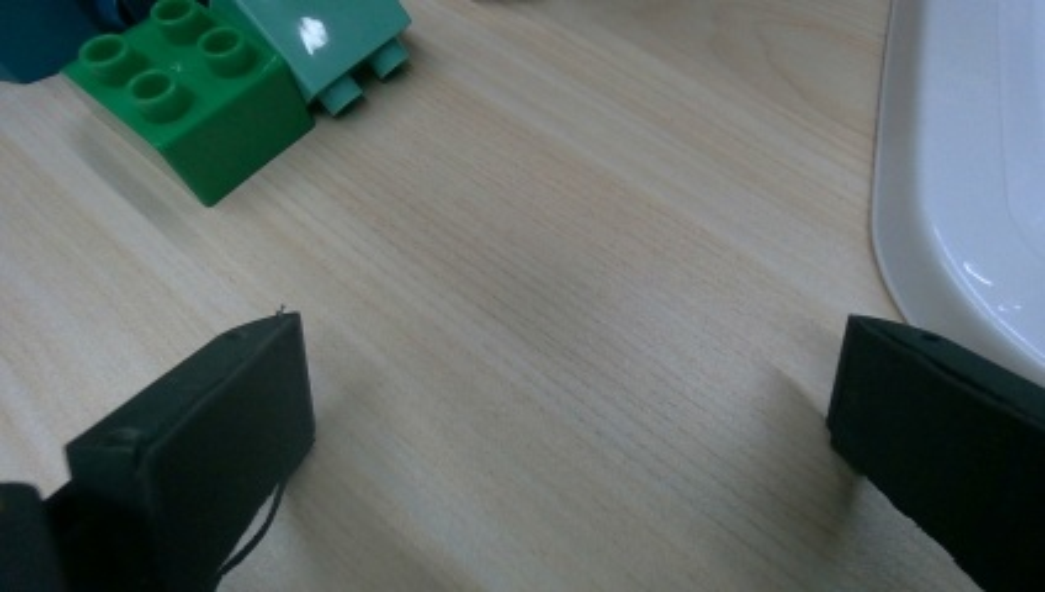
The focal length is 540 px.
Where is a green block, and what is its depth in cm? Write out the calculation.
Location: (191, 80)
Endpoints: (145, 142), (245, 36)
Size in pixels = √((245 − 145)² + (142 − 36)²) = 146 px
Real size ≈ 2.9 cm
Depth = focal length × real size / size in pixels = 540 × 2.9 / 146 = 10.7 cm
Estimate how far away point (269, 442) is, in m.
0.071
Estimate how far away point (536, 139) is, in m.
0.128
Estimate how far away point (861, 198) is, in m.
0.120
